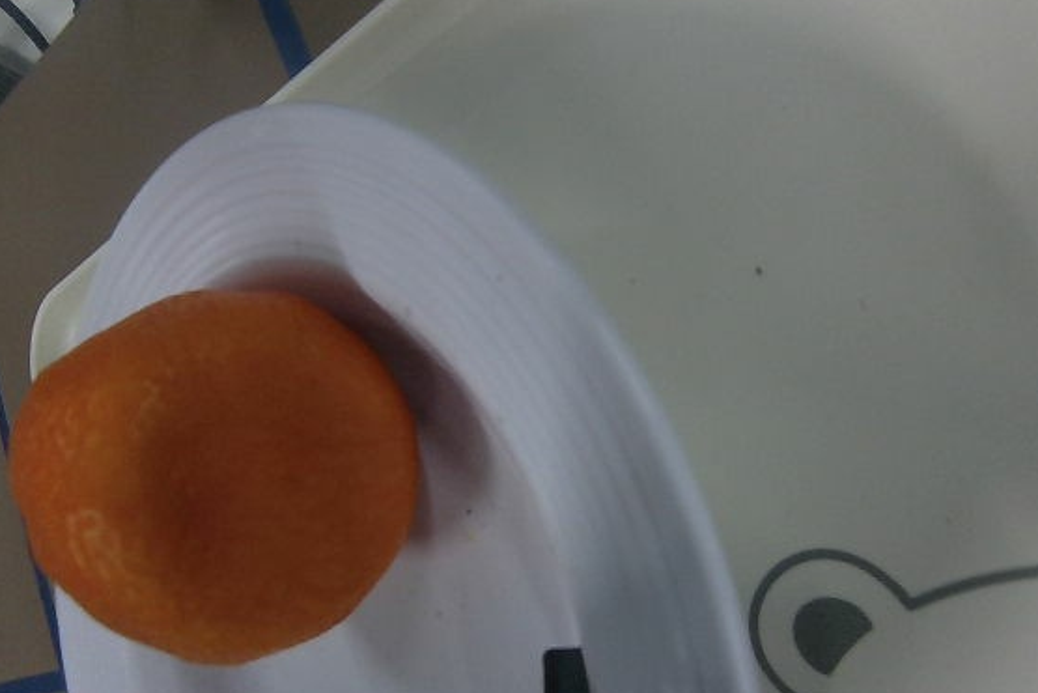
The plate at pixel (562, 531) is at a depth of 5.9in.
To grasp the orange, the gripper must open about 3.3in.
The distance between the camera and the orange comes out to 6.9in.
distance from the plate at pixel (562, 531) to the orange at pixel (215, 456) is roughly 2.9in
